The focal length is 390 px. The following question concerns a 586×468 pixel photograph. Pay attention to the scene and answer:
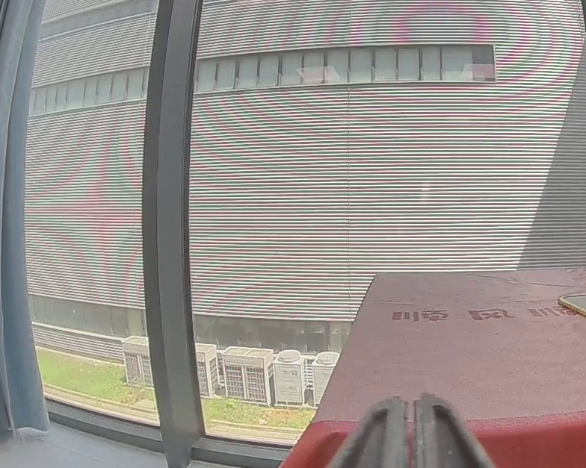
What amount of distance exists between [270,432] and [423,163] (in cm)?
107.1

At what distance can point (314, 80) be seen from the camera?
1.209 m

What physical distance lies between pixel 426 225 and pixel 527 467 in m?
1.024

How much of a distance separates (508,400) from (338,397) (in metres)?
0.113

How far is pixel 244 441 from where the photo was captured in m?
1.351

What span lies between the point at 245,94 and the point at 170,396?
3.335 ft

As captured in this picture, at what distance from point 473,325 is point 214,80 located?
121.0cm

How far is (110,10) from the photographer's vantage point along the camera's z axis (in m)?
1.370

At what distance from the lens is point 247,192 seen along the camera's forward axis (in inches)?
51.33

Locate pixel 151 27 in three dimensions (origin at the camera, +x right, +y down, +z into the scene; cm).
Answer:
(-54.4, -72.6, 131.6)

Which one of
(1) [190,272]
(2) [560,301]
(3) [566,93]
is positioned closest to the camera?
(2) [560,301]

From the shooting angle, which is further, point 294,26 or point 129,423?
point 129,423

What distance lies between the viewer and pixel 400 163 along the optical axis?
1154mm

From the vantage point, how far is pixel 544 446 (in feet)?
0.577

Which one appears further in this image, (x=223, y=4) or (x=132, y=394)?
(x=132, y=394)

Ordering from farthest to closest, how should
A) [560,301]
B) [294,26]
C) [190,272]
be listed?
[190,272], [294,26], [560,301]

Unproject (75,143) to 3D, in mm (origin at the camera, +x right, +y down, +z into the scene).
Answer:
(-855, -328, 1455)

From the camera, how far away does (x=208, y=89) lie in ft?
4.327

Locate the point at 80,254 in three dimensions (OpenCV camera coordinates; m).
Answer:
(-0.821, 0.084, 1.478)

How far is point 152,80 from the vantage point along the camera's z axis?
119.5 centimetres

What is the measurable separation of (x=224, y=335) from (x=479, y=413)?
1.234 m

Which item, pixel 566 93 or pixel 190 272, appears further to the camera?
pixel 190 272

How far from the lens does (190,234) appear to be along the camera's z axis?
137.5cm
